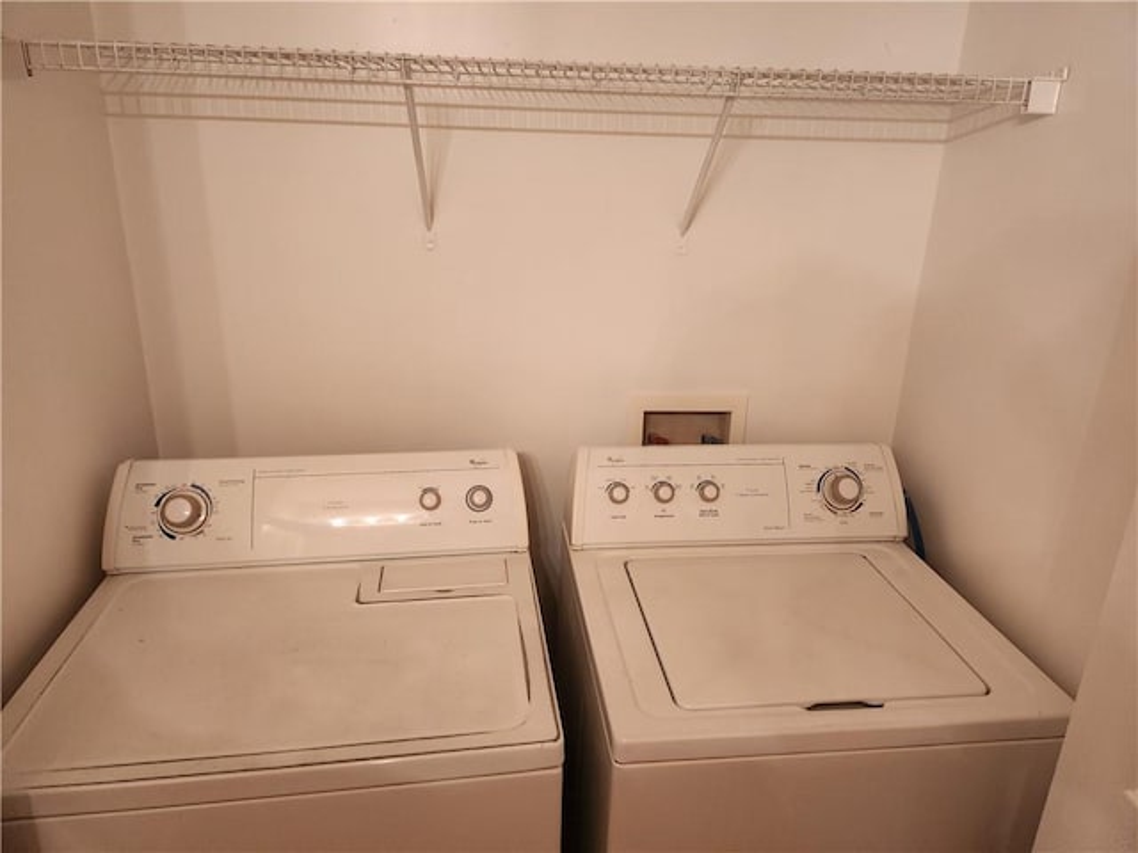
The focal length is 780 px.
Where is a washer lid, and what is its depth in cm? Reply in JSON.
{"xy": [790, 635], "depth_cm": 116.4}
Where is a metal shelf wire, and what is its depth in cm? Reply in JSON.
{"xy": [548, 96], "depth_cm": 140.2}
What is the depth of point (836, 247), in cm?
153.5
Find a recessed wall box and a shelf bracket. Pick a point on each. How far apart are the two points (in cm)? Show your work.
Recessed wall box: at (689, 418), depth ≈ 163.9 cm
Shelf bracket: at (418, 148), depth ≈ 127.7 cm
Gap across the image ≈ 66.2 cm
Depth gap = 163.9 - 127.7 = 36.2 cm
Distance = √(gap across the image² + depth gap²) = √(66.2² + 36.2²) = 75.5 cm
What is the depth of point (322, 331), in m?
1.487
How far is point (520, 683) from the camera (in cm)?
106.0
